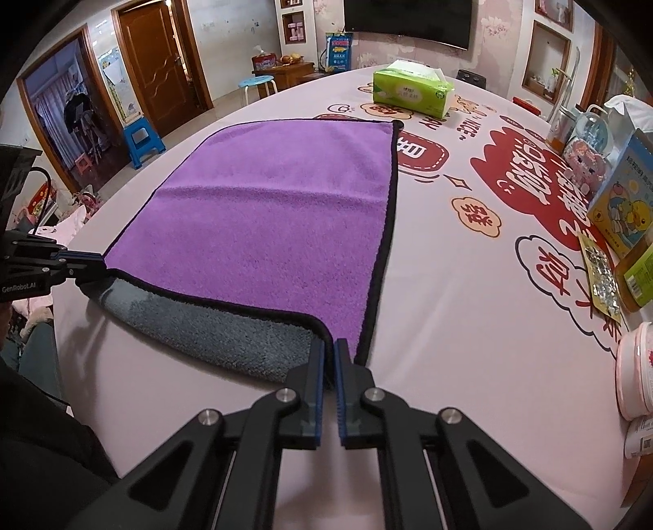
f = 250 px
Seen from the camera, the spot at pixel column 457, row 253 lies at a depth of 18.8 cm.
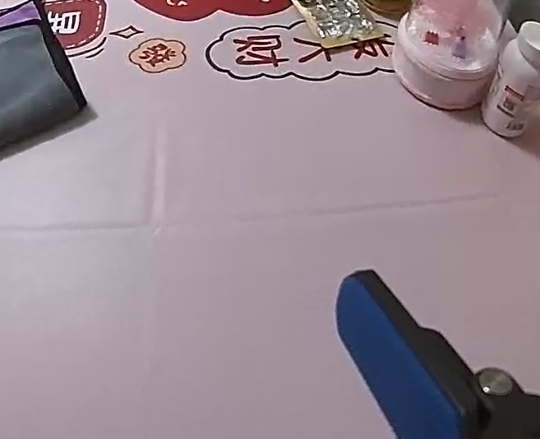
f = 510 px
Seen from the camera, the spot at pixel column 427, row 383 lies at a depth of 8.8 cm.
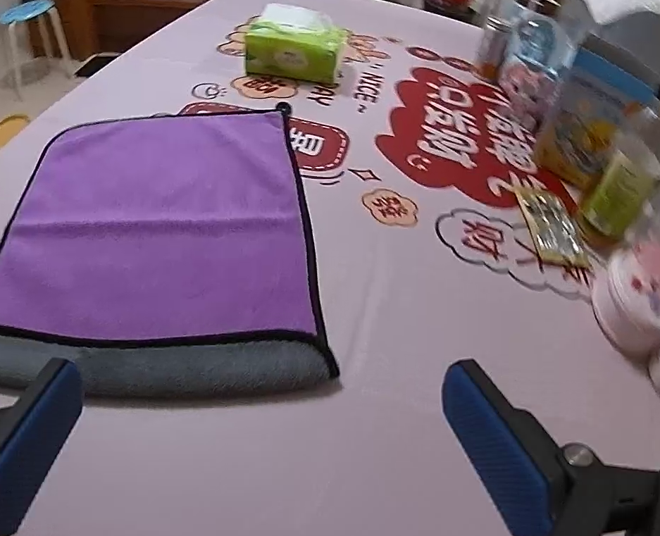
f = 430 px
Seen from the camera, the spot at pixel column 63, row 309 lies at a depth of 29.4 cm.
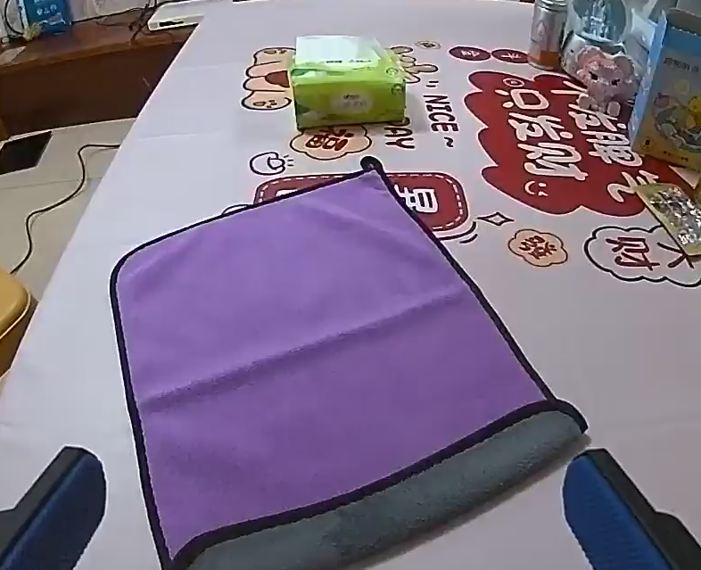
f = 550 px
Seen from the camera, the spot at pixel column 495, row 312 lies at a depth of 44.9 cm.
